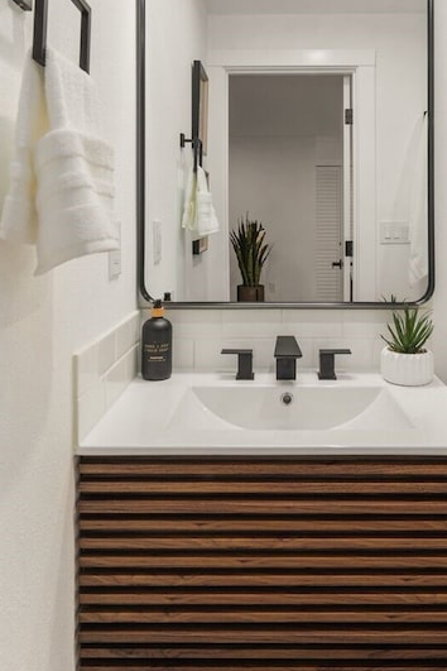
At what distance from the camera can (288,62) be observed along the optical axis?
1.77 meters

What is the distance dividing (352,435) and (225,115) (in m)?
0.94

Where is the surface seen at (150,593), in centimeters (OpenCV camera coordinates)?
(-12, 44, 123)

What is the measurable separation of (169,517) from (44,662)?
0.29 m

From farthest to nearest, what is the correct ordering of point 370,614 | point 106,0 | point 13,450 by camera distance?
1. point 106,0
2. point 370,614
3. point 13,450

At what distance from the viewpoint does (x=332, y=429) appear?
160cm

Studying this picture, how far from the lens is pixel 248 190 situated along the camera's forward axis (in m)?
1.80

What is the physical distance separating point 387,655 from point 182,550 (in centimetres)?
39

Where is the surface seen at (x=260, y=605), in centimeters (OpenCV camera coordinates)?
(7, 47, 122)

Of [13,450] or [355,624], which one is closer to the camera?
[13,450]

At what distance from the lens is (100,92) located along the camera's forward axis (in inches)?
55.2

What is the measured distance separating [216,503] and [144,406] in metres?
0.36

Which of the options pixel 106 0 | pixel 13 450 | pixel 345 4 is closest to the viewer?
pixel 13 450

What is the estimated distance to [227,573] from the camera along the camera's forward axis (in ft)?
3.99

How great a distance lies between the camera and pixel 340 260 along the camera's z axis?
1.81 meters

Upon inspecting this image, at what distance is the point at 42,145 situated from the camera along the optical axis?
33.7 inches

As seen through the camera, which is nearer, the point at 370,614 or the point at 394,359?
the point at 370,614

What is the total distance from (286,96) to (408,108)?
1.04 ft

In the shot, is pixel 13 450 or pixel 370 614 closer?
pixel 13 450

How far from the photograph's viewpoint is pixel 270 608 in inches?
47.9

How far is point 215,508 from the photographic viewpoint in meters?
1.21

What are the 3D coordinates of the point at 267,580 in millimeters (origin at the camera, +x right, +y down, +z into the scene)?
(76, 418, 1205)

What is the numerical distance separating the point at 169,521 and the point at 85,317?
1.30ft
